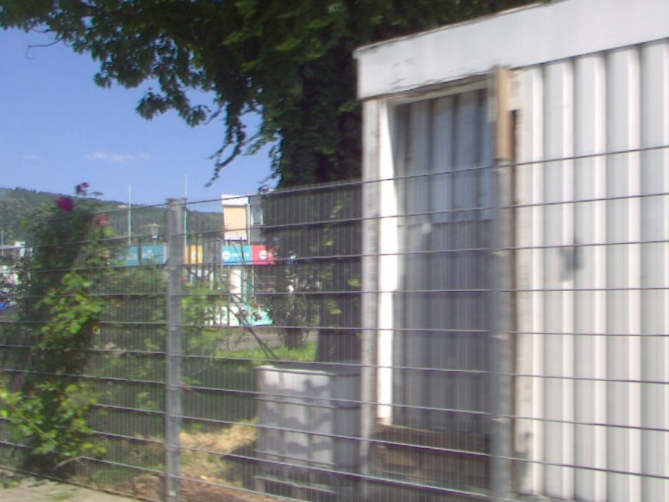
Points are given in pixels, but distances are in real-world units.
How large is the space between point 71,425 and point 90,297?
103cm

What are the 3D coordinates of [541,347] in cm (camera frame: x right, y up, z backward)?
(117, -52, -379)

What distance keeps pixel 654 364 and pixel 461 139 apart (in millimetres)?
1823

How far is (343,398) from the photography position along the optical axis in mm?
4768

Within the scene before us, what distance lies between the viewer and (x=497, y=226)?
3432 millimetres

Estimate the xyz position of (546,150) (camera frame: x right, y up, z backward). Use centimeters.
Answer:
(121, 56, -389)

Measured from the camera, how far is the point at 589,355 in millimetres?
3578

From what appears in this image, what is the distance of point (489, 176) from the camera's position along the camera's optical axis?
163 inches

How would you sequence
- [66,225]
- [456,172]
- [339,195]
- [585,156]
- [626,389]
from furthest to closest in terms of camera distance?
[339,195] → [66,225] → [456,172] → [585,156] → [626,389]

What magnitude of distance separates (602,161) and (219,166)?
4916 mm

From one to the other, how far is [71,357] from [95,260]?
2.76 ft

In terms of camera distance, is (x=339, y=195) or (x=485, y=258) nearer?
(x=485, y=258)

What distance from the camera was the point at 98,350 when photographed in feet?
20.4

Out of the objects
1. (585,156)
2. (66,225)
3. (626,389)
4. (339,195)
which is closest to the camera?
(626,389)

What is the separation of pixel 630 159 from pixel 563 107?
503mm

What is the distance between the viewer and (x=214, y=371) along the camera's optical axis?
13193mm

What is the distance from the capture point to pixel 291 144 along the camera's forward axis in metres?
7.21

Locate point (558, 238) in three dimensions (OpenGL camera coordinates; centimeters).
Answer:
(125, 7, -375)

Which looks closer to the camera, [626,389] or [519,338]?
[626,389]

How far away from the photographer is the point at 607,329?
137 inches

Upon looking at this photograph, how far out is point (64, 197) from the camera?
5.72 m

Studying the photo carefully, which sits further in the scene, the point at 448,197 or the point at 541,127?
the point at 448,197

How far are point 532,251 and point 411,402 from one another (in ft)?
4.22
